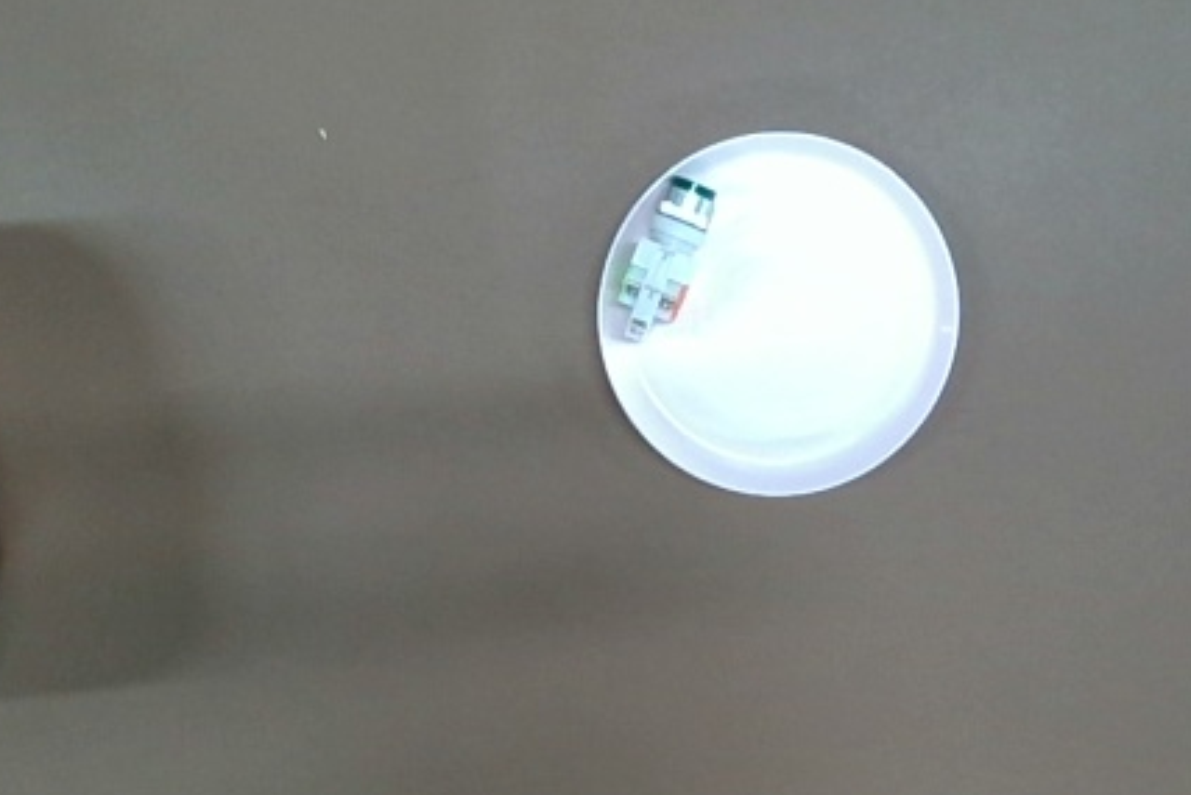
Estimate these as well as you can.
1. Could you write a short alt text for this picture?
A small electrical-looking part rests inside a round white dish on a plain grey-brown surface.
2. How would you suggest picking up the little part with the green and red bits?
Gently pinch it by its sides
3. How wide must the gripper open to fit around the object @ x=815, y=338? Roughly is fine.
18 centimeters
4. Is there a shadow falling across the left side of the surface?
Yes, a dark soft-edged one
